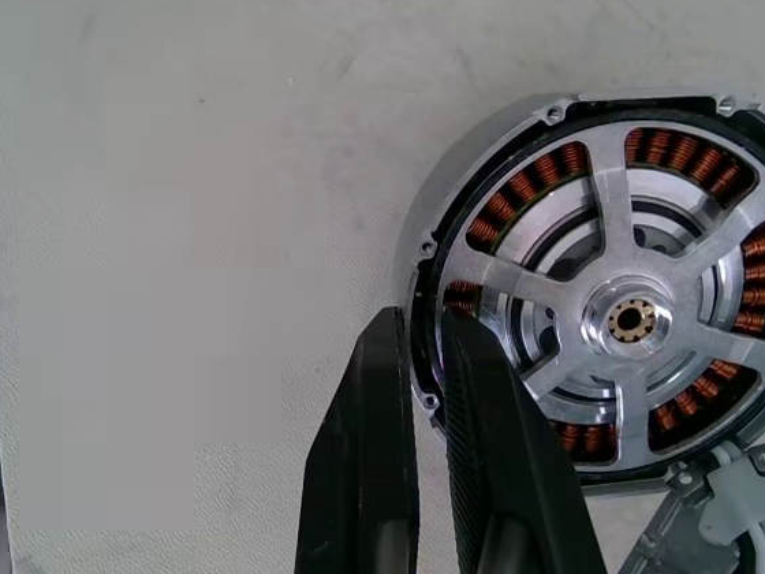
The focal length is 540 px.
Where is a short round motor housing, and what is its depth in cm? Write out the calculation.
Position in the image: (619, 233)
Edges: (600, 94), (600, 481)
Span in the image = 481 - 94 = 387 px
True span ≈ 8.0 cm
Distance from the camera = focal length · true span / span in the image = 540 · 8.0 / 387 = 11.2 cm
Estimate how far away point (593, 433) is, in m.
0.111
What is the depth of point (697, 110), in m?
0.104
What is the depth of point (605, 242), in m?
0.103
